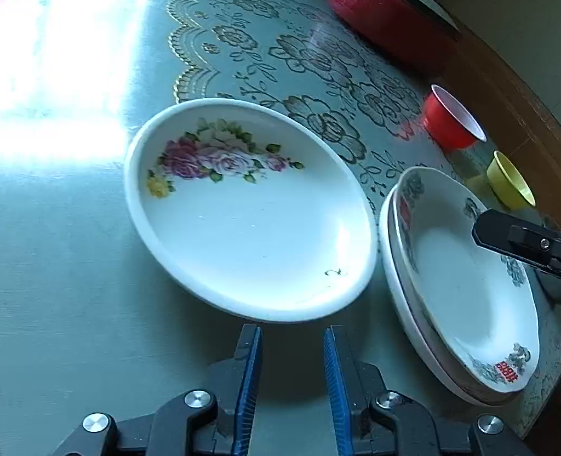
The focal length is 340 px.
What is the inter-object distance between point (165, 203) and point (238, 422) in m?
0.136

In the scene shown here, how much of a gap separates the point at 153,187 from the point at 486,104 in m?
1.639

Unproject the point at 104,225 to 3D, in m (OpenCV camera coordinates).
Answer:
(-0.096, -0.002, 0.167)

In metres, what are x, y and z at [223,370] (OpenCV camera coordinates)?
(-0.016, 0.039, 0.085)

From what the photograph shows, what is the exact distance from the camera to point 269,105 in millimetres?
297

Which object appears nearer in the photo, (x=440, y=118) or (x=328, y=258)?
(x=328, y=258)

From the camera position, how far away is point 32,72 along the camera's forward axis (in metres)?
0.199

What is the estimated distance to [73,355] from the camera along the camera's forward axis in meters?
0.125

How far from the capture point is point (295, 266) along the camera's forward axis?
0.193 meters

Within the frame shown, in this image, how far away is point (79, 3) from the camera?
0.275 meters

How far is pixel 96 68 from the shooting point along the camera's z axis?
0.748 feet

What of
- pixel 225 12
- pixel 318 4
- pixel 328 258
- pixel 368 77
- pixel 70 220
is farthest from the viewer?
pixel 318 4

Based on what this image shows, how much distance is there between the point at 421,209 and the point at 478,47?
1613mm

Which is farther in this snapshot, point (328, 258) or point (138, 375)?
point (328, 258)

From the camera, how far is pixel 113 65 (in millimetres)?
237

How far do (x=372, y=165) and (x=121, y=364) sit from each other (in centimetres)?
27.5

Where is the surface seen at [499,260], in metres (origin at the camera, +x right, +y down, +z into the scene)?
(0.218, 0.030, 0.283)

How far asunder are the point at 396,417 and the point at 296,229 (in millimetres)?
148

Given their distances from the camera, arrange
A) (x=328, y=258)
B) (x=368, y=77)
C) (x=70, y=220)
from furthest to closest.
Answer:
(x=368, y=77)
(x=328, y=258)
(x=70, y=220)

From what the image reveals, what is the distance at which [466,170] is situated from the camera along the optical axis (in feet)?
1.502

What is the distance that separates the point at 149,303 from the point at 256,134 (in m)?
0.132

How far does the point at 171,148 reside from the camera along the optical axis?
194 millimetres

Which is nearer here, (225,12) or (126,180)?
(126,180)
